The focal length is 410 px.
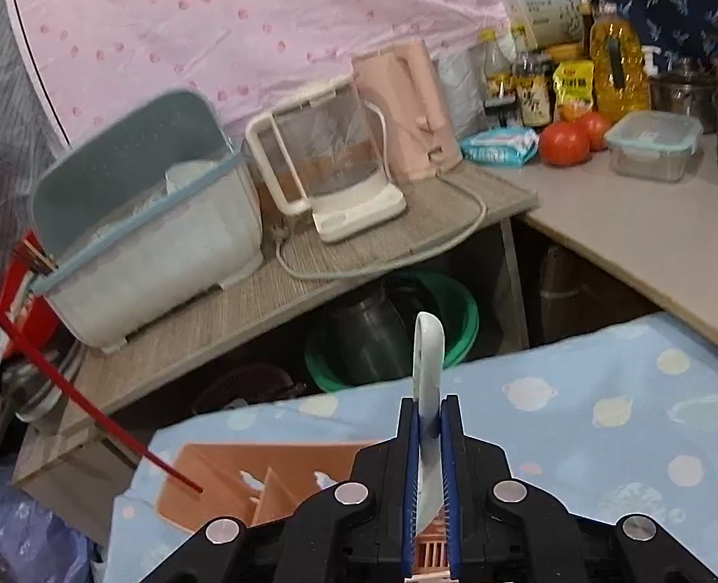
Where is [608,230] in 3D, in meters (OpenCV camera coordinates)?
(0.311, -0.081, 0.454)

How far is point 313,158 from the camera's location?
0.629 metres

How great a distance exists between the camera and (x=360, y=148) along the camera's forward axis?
61.7cm

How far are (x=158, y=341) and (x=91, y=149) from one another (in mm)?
356

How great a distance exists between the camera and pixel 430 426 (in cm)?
11.8

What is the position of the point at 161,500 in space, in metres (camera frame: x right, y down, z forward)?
(-0.130, 0.126, 0.217)

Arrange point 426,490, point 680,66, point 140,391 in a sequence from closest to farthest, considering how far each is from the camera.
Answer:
point 426,490 < point 140,391 < point 680,66

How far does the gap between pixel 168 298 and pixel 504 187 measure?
54.2cm

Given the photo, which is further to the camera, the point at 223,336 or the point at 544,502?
the point at 223,336

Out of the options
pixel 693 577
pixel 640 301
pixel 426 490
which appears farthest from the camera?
pixel 640 301

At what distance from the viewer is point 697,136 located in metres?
0.453

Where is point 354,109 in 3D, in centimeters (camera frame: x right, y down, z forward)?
(-1.4, -27.6, 59.1)

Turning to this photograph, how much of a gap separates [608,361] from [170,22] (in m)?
0.885

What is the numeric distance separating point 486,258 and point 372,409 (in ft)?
1.304

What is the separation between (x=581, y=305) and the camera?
71.9cm

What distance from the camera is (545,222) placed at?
52.0cm

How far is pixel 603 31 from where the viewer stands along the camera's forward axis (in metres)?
0.553

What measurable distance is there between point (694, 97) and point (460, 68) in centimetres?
51.3

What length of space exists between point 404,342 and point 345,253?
0.251 m

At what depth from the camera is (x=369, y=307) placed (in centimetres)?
71.2

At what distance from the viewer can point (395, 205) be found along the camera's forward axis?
0.606 metres

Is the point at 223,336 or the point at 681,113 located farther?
the point at 681,113

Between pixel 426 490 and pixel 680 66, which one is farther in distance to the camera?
pixel 680 66
